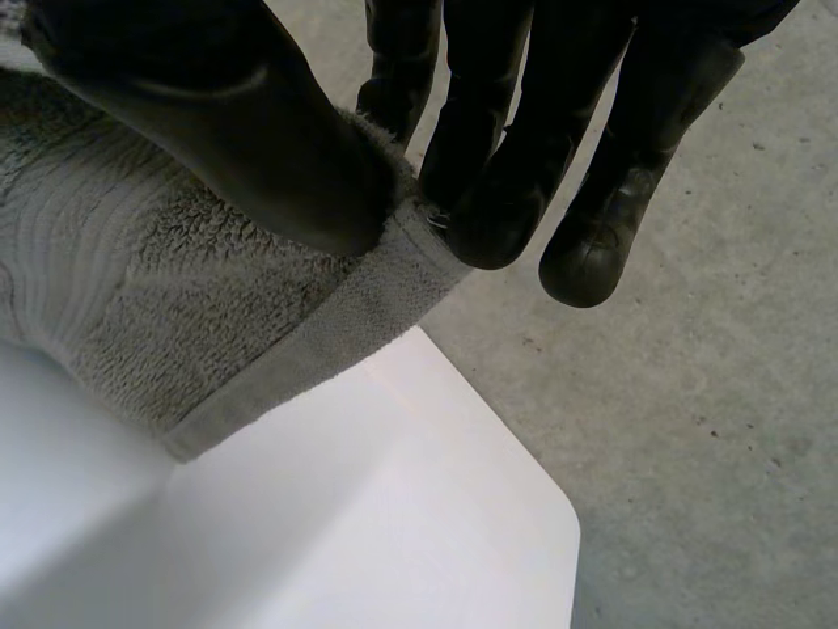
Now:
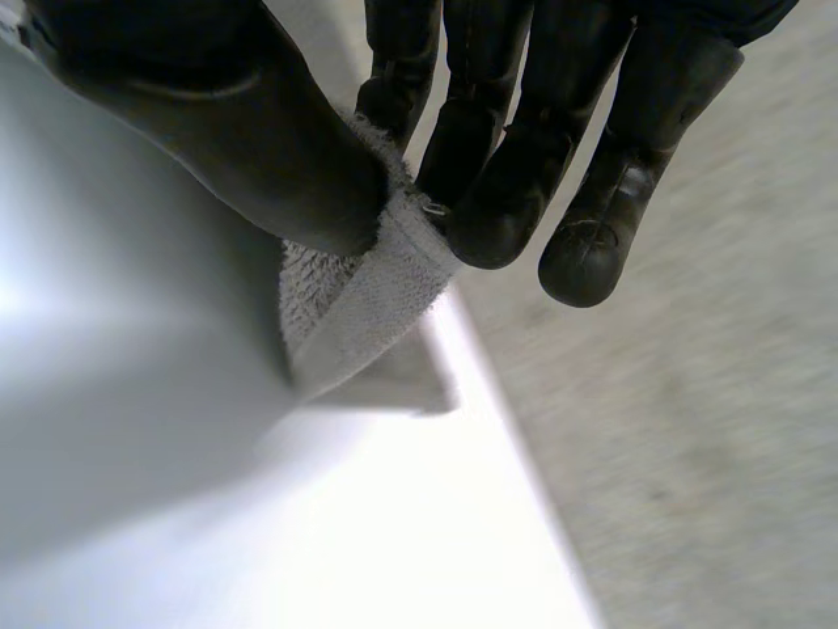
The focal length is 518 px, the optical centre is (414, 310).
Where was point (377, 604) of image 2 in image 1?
[338, 443]
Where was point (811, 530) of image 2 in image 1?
[615, 330]
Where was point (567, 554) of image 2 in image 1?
[483, 402]
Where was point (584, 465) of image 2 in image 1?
[476, 339]
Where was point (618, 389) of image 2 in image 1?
[480, 280]
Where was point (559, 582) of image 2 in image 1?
[477, 418]
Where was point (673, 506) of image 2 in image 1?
[537, 345]
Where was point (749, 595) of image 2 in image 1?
[595, 384]
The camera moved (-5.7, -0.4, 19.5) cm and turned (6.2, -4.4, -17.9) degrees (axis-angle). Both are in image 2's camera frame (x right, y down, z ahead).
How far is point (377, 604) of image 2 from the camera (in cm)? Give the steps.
Same point in image 1: (338, 443)
Lens distortion: small
Without the rotation = (338, 443) rotated by (-6.2, 4.4, 17.9) degrees = (329, 477)
Disparity in y = 477 - 604 = -127 px
Pixels from centre = 477 - 310 = 167 px
Depth = (focal length × move down - pixels from centre × move ahead) / disparity = (518 × (-0.4) - 167 × 19.5) / (-127) = (-207.2 - 3256.5) / (-127) = -3463.7 / (-127) = 27.3 cm
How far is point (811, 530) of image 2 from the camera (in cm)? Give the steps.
Same point in image 1: (615, 330)
Lens distortion: small
Without the rotation = (615, 330) rotated by (-6.2, 4.4, 17.9) degrees = (640, 458)
Disparity in x = 640 - 811 = -171 px
Pixels from centre = 640 - 414 = 226 px
Depth = (focal length × move right - pixels from centre × move ahead) / disparity = (518 × (-5.7) - 226 × 19.5) / (-171) = (-2952.6 - 4407) / (-171) = -7359.6 / (-171) = 43.0 cm
